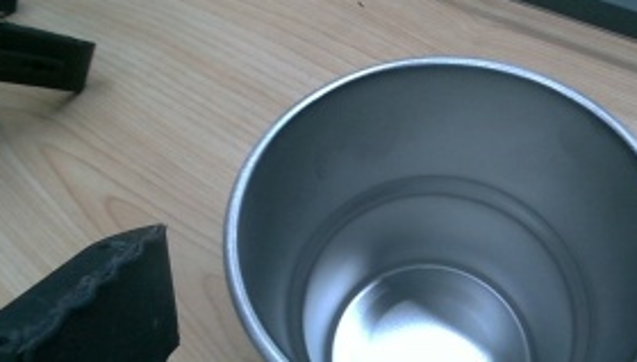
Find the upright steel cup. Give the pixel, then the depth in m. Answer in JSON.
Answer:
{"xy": [449, 253], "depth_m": 0.154}

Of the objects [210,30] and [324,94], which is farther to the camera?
[210,30]

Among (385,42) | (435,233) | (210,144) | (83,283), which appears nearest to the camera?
(83,283)

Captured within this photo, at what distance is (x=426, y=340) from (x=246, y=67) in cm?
15.8

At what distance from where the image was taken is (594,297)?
0.104 metres

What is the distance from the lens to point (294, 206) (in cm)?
11.7

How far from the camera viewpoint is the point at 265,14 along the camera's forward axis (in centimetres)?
27.1

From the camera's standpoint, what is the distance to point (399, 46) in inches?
9.47

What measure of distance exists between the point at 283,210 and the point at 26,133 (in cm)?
18.3

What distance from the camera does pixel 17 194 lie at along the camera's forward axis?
221 millimetres

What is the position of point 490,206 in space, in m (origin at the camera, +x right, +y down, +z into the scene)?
(0.047, 0.007, 0.132)

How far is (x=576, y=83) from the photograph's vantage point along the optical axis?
209mm

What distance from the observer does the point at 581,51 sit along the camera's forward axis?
0.221 meters

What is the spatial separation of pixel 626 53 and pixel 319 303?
18.5cm

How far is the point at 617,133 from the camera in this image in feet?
0.293

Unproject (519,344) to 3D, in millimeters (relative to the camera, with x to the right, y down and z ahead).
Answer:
(62, 50, 143)

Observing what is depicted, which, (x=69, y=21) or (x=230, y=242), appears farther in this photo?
(x=69, y=21)
